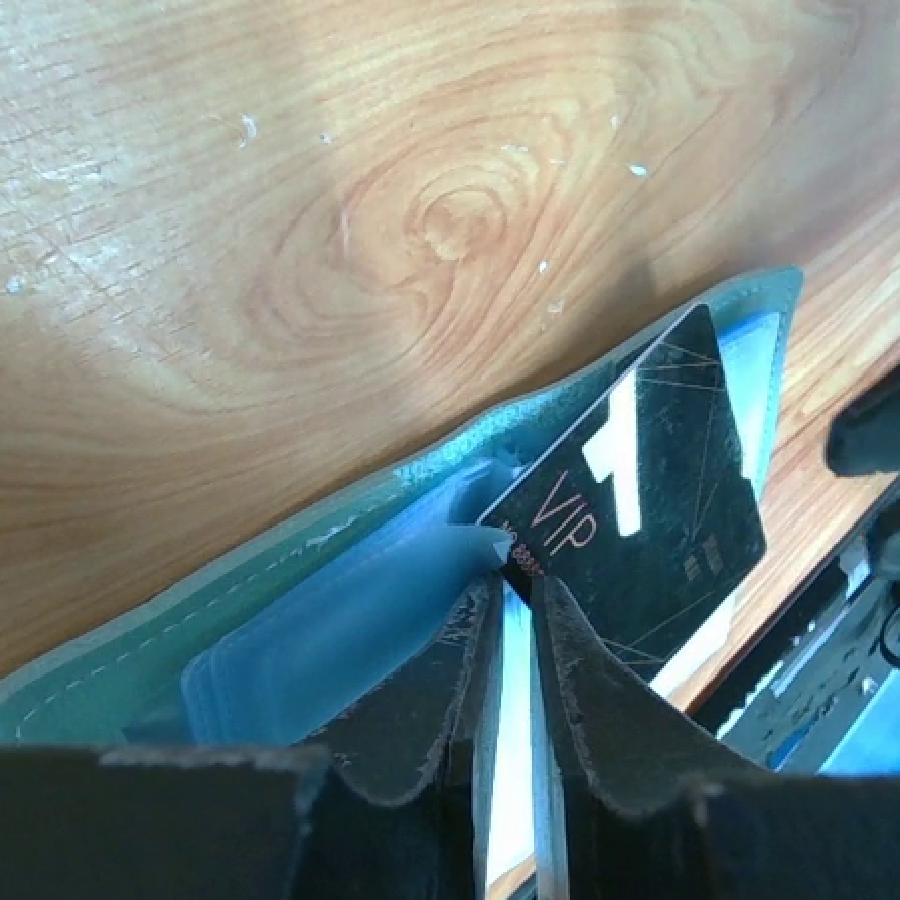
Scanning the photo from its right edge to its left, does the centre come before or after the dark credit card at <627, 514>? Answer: After
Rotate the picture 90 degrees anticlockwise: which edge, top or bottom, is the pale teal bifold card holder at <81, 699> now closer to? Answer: Bottom
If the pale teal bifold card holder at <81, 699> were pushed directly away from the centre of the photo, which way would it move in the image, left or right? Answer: Left
